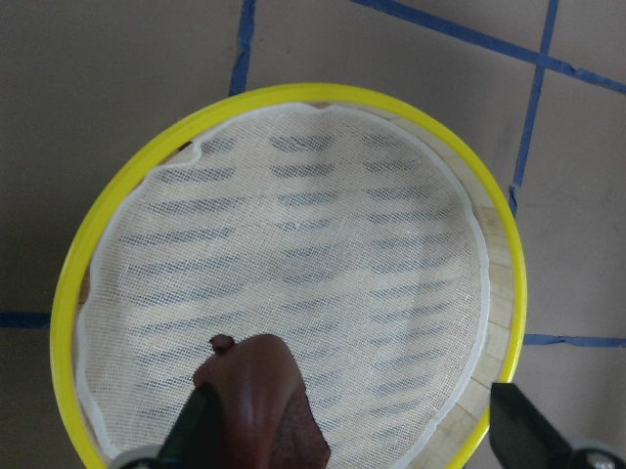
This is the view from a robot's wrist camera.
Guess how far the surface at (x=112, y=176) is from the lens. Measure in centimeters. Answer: 27.7 centimeters
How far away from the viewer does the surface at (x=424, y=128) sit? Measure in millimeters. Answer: 209 millimeters
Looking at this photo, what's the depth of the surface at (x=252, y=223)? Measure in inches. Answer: 8.7 inches
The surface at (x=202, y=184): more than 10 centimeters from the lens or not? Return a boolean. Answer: True
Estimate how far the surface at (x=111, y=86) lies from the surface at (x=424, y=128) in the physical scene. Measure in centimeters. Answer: 18.6 centimeters
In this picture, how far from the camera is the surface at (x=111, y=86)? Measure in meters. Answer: 0.270 meters
